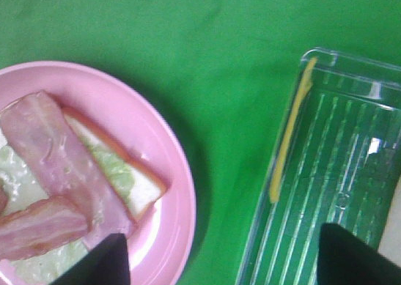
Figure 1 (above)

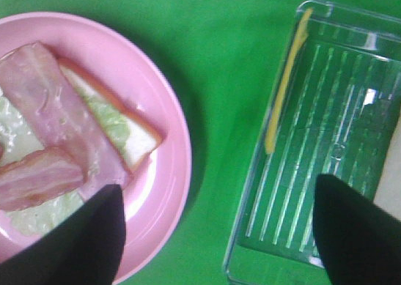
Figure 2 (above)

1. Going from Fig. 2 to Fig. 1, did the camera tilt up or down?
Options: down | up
up
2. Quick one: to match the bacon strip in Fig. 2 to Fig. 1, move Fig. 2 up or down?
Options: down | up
down
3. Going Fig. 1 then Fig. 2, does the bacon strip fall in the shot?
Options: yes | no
no
